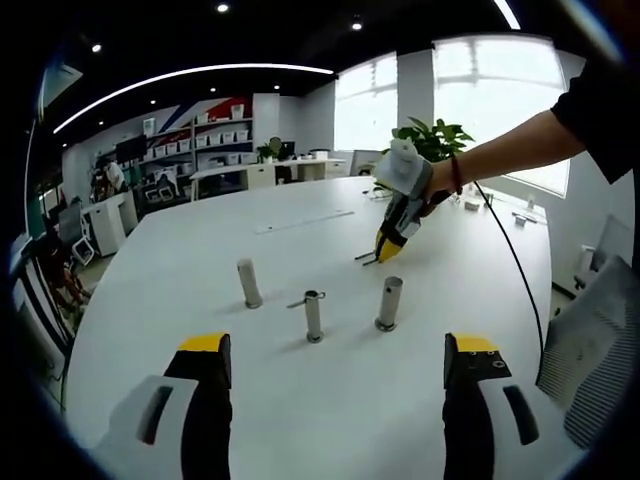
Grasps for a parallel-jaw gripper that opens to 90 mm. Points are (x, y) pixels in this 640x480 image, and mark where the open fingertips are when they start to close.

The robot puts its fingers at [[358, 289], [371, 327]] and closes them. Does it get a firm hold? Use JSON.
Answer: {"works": false, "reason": "misses"}

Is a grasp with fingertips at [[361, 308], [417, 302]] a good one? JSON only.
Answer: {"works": true}

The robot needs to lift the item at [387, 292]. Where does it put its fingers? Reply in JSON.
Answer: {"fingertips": [[371, 300], [406, 306]]}

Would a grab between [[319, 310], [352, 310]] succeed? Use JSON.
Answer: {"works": false, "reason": "finger_hits_object"}

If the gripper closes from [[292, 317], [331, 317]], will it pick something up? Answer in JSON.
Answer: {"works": true}

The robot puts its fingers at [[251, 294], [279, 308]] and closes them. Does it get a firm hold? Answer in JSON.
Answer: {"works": false, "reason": "misses"}

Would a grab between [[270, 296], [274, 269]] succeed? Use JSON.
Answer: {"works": false, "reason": "misses"}

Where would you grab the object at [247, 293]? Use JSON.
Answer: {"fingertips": [[237, 278], [261, 287]]}

